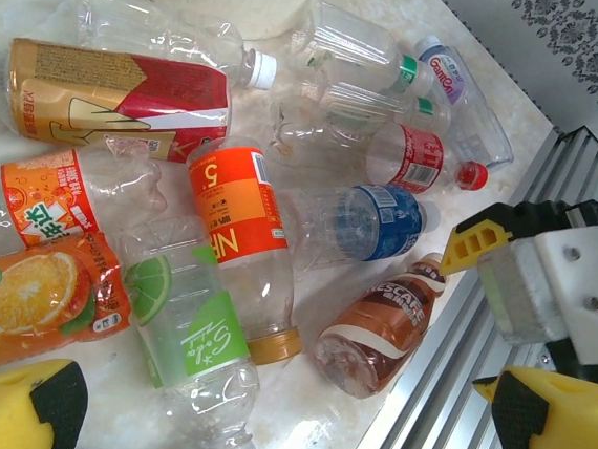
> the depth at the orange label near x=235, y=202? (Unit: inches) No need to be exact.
11 in from the camera.
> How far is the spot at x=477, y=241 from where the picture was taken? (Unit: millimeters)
Estimated at 258 mm.
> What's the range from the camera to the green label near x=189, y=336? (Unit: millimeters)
Its depth is about 231 mm.
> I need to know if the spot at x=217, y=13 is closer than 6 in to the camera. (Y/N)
N
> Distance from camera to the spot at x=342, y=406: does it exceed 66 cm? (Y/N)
N
